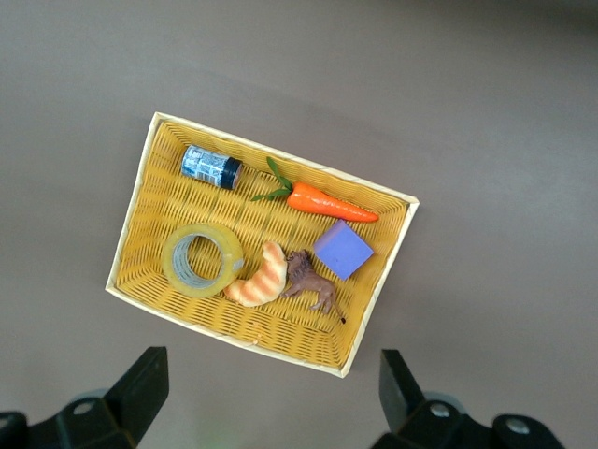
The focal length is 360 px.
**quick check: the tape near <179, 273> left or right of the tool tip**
left

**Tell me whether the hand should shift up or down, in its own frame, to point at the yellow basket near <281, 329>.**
down

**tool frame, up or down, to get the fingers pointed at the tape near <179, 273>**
down

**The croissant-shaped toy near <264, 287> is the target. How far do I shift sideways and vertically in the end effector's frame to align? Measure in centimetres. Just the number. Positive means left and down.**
[+4.2, +8.0]

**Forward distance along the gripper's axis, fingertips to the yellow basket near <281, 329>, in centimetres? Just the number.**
40.1

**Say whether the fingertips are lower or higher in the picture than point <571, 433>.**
higher

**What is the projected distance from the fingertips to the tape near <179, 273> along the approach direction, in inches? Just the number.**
14.9

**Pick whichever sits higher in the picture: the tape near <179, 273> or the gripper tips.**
the tape near <179, 273>

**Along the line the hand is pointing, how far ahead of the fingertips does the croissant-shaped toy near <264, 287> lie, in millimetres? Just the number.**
387

